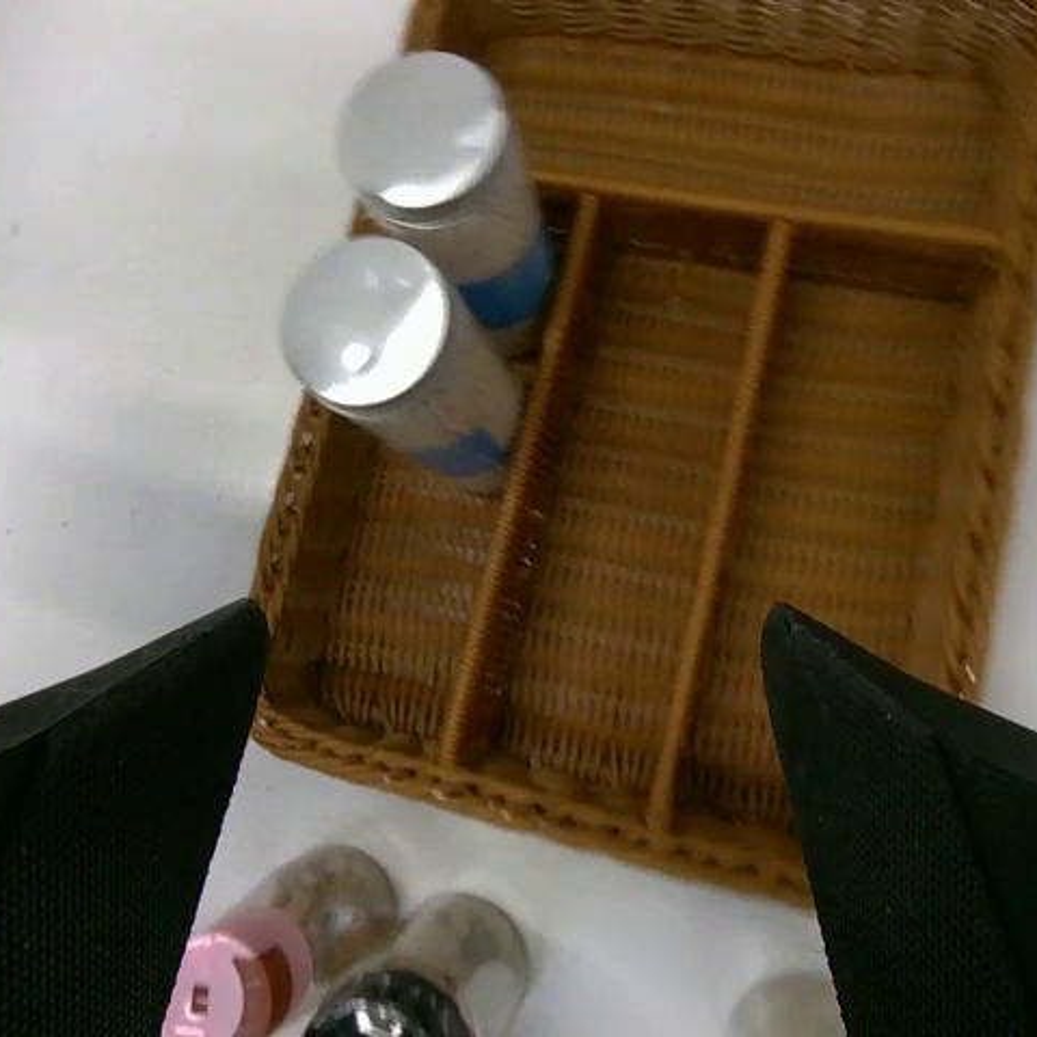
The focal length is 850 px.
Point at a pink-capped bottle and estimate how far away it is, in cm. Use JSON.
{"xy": [325, 908], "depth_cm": 36.3}
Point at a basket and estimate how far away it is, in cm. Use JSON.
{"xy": [737, 117], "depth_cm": 41.4}
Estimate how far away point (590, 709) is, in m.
0.385
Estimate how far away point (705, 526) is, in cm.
38.7
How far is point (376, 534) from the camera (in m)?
0.414
